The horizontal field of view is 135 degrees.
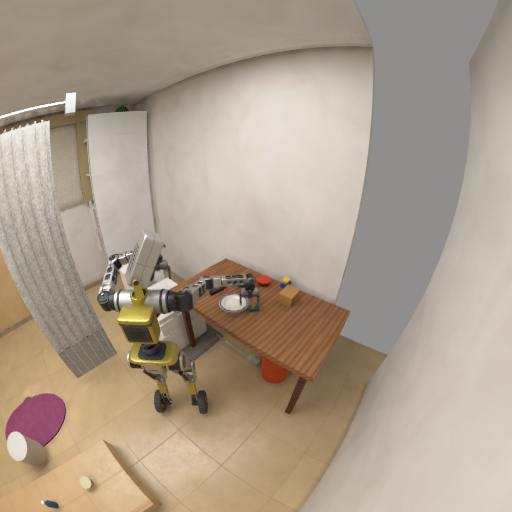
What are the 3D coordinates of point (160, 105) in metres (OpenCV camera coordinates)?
(-1.158, -1.824, 2.026)

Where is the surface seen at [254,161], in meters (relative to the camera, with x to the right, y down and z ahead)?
(-0.012, -0.751, 1.622)

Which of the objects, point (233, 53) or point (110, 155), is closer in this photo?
point (233, 53)

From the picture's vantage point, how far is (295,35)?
32.48 inches

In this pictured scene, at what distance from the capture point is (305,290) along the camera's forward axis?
5.885 ft

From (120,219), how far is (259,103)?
2197 mm

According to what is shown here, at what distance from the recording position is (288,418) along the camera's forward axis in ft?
4.751

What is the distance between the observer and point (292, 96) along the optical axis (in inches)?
48.07

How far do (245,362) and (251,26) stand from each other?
8.730 feet

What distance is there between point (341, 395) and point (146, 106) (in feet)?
13.252

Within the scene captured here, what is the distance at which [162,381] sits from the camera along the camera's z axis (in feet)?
4.430

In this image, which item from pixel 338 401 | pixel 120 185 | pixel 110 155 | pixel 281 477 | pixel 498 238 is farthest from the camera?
pixel 120 185

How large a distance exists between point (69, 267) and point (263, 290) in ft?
5.048

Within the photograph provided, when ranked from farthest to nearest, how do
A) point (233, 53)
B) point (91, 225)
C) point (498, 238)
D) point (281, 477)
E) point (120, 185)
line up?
point (91, 225), point (120, 185), point (233, 53), point (281, 477), point (498, 238)

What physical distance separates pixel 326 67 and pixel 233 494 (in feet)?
9.685

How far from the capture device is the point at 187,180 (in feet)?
7.191

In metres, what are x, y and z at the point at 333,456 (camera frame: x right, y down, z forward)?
(0.601, 1.554, 1.103)

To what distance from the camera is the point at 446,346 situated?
56.8 centimetres

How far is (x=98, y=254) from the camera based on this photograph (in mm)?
2777

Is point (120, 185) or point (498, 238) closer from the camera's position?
point (498, 238)

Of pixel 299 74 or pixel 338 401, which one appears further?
pixel 338 401

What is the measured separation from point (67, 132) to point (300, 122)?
9.225 ft

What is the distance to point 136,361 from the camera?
950mm
